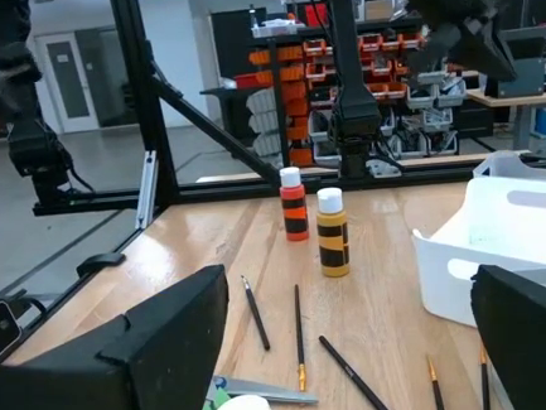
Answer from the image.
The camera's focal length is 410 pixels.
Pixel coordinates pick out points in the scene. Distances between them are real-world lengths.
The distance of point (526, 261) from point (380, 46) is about 228 centimetres.
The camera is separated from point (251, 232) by 64 centimetres.
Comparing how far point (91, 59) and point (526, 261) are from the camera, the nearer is point (526, 261).
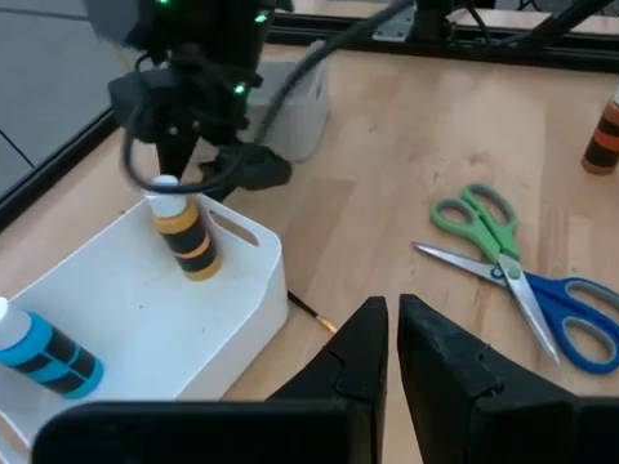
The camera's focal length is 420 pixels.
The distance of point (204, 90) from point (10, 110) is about 270 centimetres.
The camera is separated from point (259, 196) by 46 centimetres.
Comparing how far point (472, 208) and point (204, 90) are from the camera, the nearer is point (204, 90).
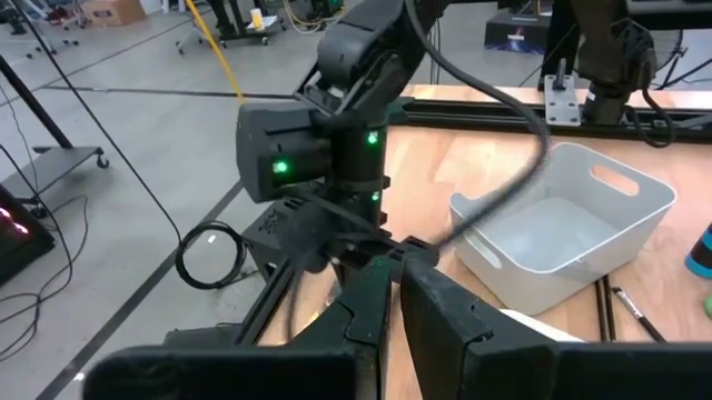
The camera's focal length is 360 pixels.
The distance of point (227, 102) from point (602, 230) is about 312 centimetres.
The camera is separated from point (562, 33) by 85 centimetres.
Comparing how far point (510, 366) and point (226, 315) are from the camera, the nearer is point (510, 366).
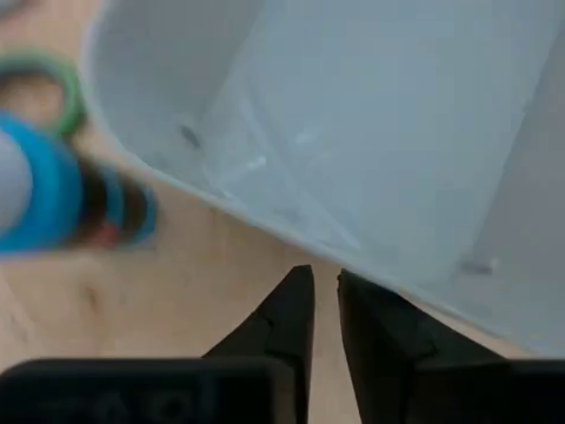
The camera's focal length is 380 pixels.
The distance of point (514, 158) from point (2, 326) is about 24 centimetres.
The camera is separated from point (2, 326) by 17 centimetres.
